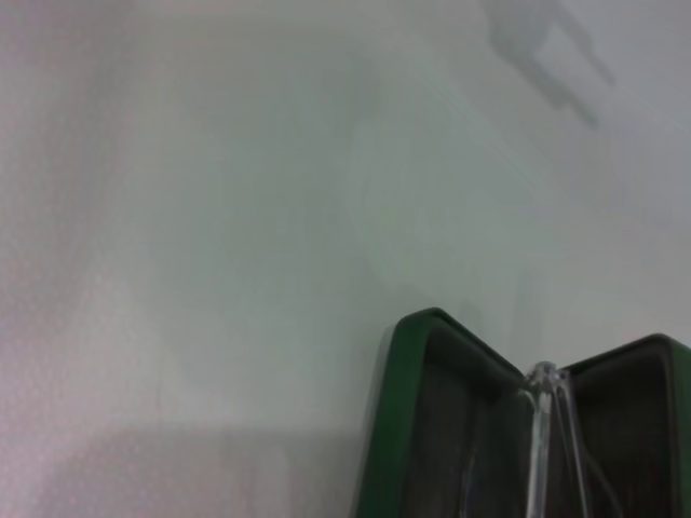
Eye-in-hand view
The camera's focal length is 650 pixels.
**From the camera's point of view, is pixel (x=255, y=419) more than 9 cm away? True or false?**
True

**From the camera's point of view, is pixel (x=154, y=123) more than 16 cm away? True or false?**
True

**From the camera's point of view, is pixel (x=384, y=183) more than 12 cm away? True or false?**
True

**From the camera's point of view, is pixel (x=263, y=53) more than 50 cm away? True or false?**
False

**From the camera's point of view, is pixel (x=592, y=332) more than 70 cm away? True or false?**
False

